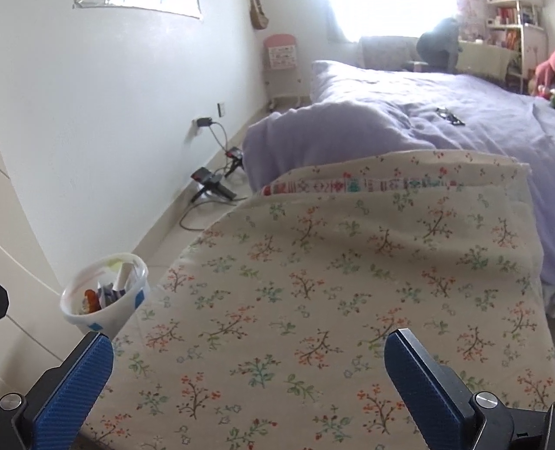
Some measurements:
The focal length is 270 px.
From the viewpoint of this photo, the floral cloth at pixel [337, 312] is 38.7 cm away.
Measured point to point, the floral cloth at pixel [337, 312] and pixel [7, 272] are 58.9 cm apart.
Measured point to point, pixel [91, 145] and pixel [325, 281] are 78.2 cm apart.
The estimated distance from pixel [420, 393] to pixel [329, 428] is 24.4 cm.
The range from the camera to pixel [420, 393] is 7.6 cm.
